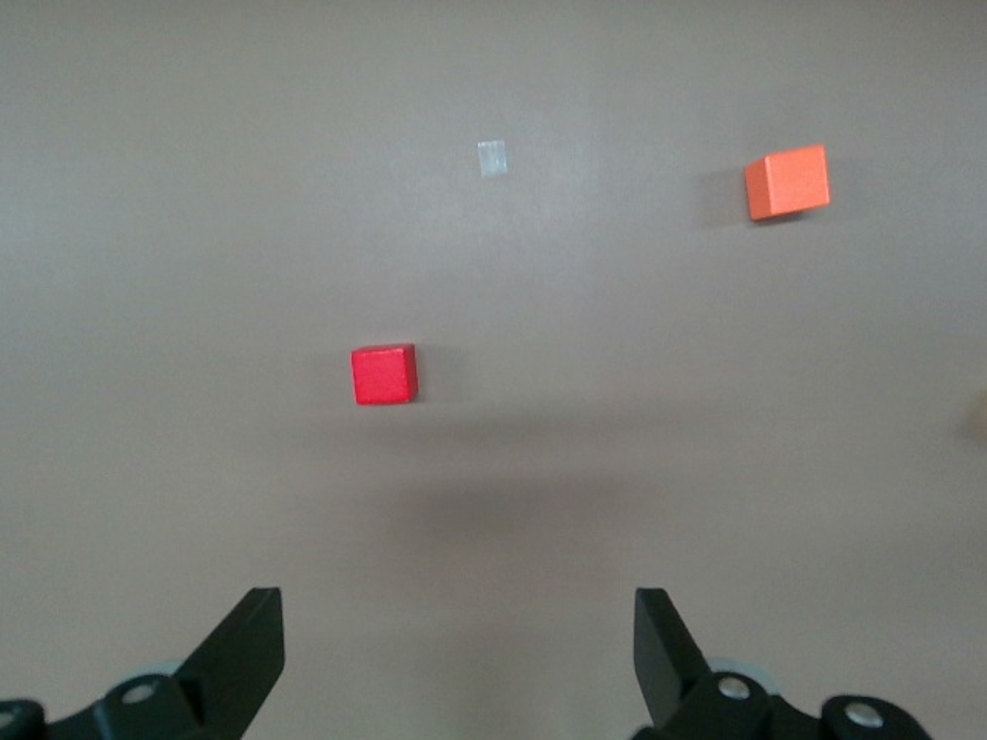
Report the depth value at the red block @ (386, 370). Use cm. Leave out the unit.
51.8
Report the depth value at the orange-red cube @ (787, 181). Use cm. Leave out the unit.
50.0
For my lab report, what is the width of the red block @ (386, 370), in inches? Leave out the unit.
2.1
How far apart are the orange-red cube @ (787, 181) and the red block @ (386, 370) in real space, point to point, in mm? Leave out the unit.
376
